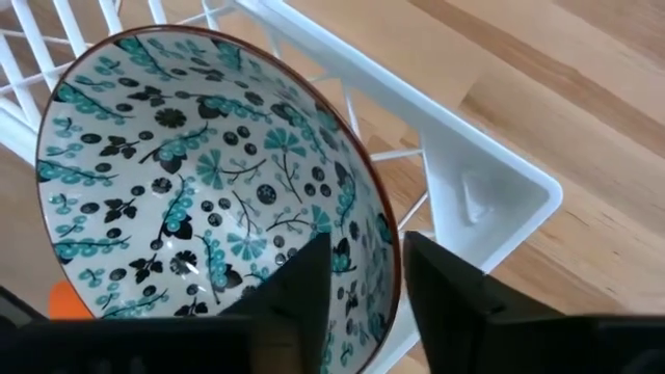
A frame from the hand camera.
1. I'm trying to aim at the patterned bowl @ <204, 165> — tell me the sideways and up/down shift.
Move 65 mm left and 16 mm up to align with the patterned bowl @ <204, 165>.
2. How far to go forward till I'm level with the patterned bowl @ <204, 165>?
About 35 mm along the axis.
